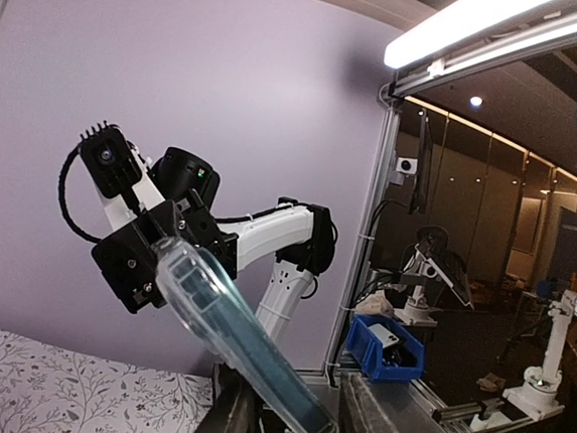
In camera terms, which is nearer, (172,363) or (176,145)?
(176,145)

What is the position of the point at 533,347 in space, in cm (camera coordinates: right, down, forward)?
(178.8, 96.9, 194.8)

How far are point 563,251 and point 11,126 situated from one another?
13.030 feet

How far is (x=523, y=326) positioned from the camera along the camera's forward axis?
2.807m

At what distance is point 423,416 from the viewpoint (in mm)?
682

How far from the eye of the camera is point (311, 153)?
755 mm

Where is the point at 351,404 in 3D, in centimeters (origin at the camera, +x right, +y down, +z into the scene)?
(1.5, 4.5, 7.4)

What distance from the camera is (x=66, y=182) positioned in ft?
2.129

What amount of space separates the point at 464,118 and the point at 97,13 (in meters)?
4.067

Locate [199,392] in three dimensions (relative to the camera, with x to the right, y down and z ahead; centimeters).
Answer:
(-19.0, 37.3, 65.0)

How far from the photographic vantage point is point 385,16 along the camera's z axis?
7.062ft

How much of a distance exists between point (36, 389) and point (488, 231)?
14.912 feet

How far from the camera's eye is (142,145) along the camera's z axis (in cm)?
67.6

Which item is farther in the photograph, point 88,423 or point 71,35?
point 71,35

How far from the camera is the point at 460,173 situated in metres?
3.687

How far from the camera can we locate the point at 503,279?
400.6cm

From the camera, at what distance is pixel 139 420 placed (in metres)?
0.508

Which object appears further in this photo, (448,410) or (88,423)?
(448,410)

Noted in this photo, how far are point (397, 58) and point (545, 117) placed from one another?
3.722 m

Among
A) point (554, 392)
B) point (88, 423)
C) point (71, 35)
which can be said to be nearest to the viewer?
point (88, 423)

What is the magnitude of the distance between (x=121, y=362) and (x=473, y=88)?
3915 mm

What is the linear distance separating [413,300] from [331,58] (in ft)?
3.357

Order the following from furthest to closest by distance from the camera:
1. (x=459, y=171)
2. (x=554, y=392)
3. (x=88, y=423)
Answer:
(x=459, y=171)
(x=554, y=392)
(x=88, y=423)
